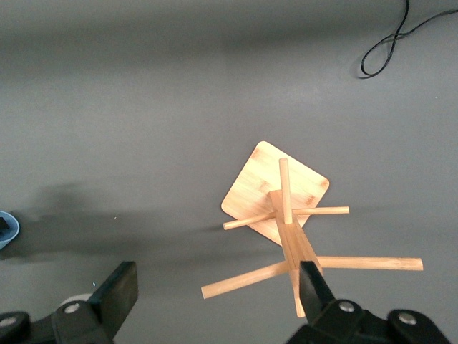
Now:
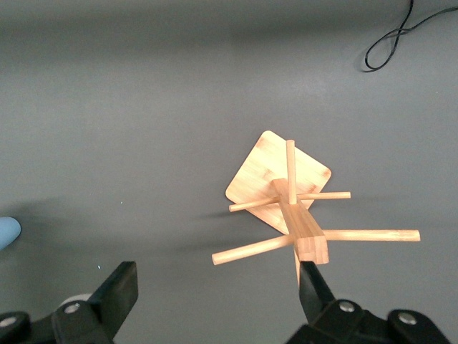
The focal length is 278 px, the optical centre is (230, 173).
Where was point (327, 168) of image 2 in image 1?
[325, 178]
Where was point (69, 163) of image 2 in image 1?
[60, 178]
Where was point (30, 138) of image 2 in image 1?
[20, 154]
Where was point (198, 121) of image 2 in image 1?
[191, 133]
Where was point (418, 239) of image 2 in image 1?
[420, 268]
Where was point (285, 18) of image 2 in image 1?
[277, 25]
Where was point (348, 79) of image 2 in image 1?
[345, 86]
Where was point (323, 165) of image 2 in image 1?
[320, 175]
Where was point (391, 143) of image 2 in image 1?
[390, 151]
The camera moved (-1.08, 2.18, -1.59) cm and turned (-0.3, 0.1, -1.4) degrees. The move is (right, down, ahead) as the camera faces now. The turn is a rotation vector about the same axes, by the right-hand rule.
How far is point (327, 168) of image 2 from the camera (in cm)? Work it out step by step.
In image 1: (325, 178)
Lens distortion: small
With the camera's turn undone = (325, 178) rotated by (0.3, -0.1, 1.4) degrees = (324, 179)
Parallax in y = 179 - 168 = 11 px
Pixels from centre = 179 - 173 = 6 px
Depth = (focal length * move down - pixels from centre * move ahead) / parallax = (278 * 2.18 - 6 * (-1.59)) / 11 = (606.04 - (-9.54)) / 11 = 615.58 / 11 = 56.0 cm
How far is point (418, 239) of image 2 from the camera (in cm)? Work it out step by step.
In image 1: (420, 268)
Lens distortion: small
With the camera's turn undone = (420, 268) rotated by (0.3, -0.1, 1.4) degrees = (417, 271)
Parallax in y = 271 - 239 = 32 px
Pixels from centre = 271 - 173 = 98 px
Depth = (focal length * move down - pixels from centre * move ahead) / parallax = (278 * 2.18 - 98 * (-1.59)) / 32 = (606.04 - (-155.82)) / 32 = 761.86 / 32 = 23.8 cm
